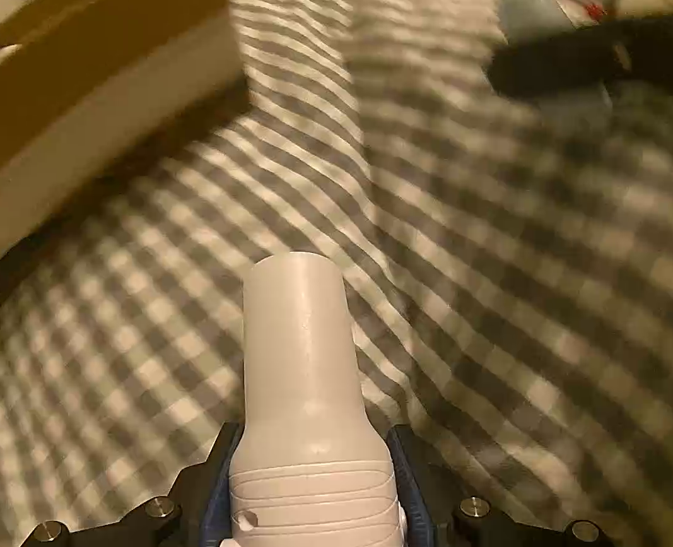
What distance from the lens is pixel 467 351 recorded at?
141mm

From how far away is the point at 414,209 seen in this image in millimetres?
176

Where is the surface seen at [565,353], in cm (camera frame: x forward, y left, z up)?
(11.1, -7.7, -2.4)

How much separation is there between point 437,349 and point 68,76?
0.201 metres

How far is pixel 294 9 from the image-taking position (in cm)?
26.5

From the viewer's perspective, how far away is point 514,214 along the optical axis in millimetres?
137

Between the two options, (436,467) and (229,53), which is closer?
(436,467)

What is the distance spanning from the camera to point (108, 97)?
0.151m

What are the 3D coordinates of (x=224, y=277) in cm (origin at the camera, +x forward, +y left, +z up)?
(15.6, 4.6, -0.1)

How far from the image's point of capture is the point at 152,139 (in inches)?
7.44

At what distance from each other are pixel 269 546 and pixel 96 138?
0.626 feet

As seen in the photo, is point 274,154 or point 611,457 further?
point 274,154

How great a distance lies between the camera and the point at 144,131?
0.594ft

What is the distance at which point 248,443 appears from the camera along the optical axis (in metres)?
0.088

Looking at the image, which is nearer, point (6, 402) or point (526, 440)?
point (526, 440)

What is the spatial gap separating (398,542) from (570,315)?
8.9 cm

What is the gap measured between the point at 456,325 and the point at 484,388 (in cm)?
2.9

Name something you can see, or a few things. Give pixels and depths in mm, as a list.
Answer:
- box (46, 112): 129 mm
